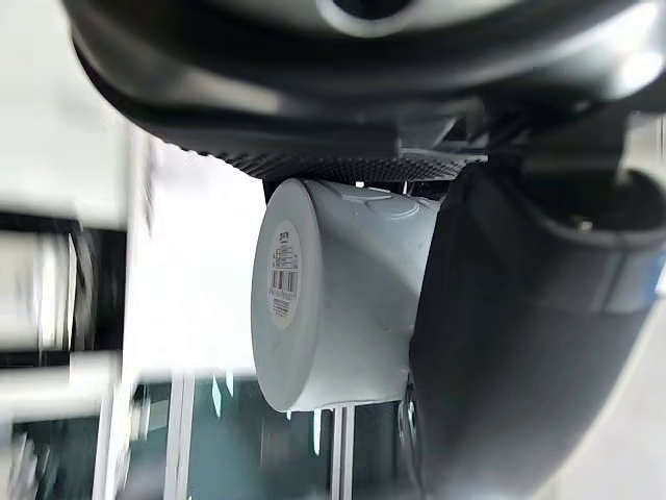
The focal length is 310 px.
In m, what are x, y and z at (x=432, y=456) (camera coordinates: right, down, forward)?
(0.018, 0.041, 0.066)

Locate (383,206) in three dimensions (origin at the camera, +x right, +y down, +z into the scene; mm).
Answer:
(10, -17, 87)

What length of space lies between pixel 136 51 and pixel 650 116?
7.6 cm

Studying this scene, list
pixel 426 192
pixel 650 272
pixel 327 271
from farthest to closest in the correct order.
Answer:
pixel 426 192 > pixel 327 271 > pixel 650 272

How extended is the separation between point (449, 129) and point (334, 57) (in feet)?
0.07

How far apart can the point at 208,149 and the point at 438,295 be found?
0.05m

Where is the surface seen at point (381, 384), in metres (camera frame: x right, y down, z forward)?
(0.009, 0.030, 0.077)

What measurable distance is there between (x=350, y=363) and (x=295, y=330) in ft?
0.06

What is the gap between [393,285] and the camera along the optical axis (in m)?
0.08

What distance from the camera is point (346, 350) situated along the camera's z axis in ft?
0.25

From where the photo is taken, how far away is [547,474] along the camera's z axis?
5.8 cm

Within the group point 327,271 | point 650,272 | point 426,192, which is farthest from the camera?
point 426,192

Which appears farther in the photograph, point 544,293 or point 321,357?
point 321,357

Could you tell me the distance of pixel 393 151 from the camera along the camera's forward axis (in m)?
0.06

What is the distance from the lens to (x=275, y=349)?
9.3 centimetres

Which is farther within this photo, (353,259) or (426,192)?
(426,192)

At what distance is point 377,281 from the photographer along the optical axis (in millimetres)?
77

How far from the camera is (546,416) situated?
0.05 metres

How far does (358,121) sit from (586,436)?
6.7 centimetres

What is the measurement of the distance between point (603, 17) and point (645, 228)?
27mm

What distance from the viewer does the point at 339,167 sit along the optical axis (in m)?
0.08

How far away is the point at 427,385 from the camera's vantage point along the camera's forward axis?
0.07 meters

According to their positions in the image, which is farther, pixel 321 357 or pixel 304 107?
pixel 321 357
